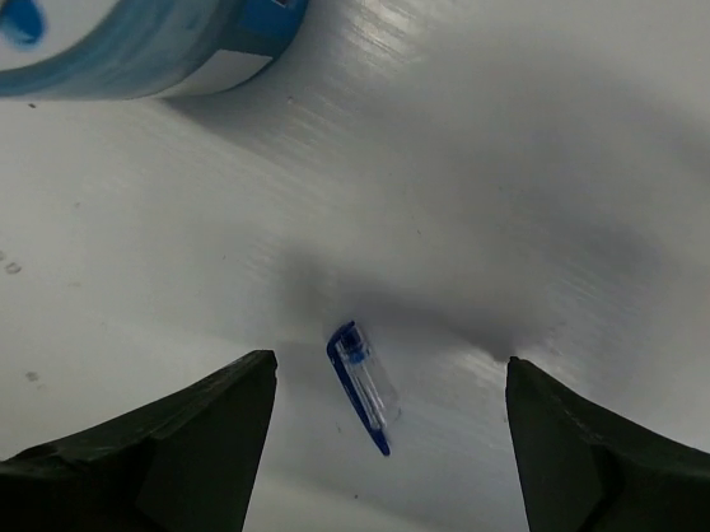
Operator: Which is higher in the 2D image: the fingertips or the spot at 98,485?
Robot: In the 2D image, the fingertips appear higher than the spot at 98,485.
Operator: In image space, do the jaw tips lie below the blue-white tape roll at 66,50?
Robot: Yes.
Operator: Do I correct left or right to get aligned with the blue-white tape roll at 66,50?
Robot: The side of the gripper that the blue-white tape roll at 66,50 is on is the left.
